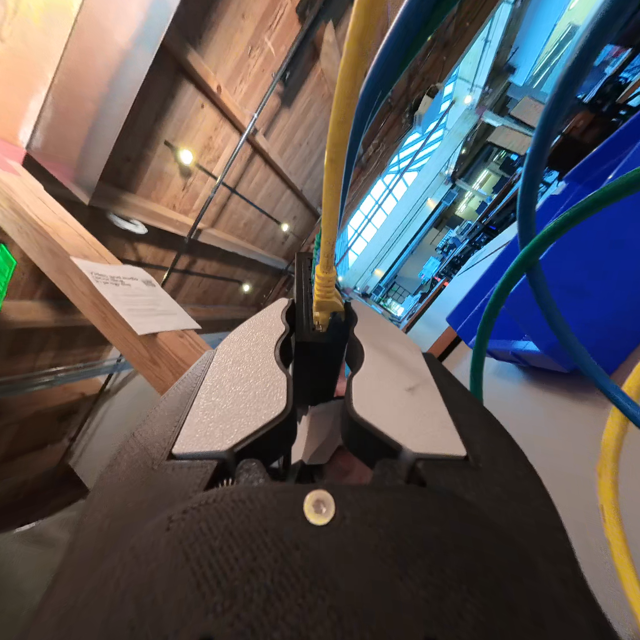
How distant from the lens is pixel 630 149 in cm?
32.2

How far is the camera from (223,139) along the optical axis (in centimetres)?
290.6

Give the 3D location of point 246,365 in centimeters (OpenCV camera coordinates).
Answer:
(-2.4, 1.5, 8.7)

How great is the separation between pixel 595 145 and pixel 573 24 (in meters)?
3.773

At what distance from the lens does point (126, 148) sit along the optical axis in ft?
7.395

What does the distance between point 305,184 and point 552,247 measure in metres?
4.945

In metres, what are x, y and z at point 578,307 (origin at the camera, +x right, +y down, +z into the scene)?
(0.214, -0.010, 0.222)

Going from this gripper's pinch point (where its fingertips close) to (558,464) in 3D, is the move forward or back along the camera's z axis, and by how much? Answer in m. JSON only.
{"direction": "forward", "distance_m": 0.062}

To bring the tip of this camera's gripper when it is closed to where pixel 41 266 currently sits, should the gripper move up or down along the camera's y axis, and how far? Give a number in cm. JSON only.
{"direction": "up", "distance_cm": 21.4}

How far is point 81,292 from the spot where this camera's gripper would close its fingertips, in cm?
128.7

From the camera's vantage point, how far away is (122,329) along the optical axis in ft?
3.220

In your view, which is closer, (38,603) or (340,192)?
(340,192)

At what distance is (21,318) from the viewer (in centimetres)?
221.9

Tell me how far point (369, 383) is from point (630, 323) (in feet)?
0.902

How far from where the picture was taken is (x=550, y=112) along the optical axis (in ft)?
0.251

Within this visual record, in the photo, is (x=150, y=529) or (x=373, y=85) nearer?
(x=150, y=529)

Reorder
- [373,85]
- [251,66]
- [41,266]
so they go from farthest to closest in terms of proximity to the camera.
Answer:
1. [251,66]
2. [41,266]
3. [373,85]

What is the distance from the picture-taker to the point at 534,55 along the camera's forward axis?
15.969ft

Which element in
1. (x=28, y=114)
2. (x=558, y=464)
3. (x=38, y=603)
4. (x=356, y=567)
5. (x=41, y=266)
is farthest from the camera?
(x=28, y=114)

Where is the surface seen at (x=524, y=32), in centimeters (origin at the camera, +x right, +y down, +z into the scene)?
(366.7, -516.9, 482.2)

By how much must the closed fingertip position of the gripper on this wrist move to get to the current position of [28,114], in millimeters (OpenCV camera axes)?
(-1466, -1024, 1204)

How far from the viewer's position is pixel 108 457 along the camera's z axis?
3510mm

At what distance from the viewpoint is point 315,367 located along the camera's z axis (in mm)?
136

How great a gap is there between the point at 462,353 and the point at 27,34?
2.192 m

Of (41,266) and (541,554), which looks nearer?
(541,554)

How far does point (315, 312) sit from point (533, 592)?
9.3cm

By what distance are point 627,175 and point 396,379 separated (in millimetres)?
82
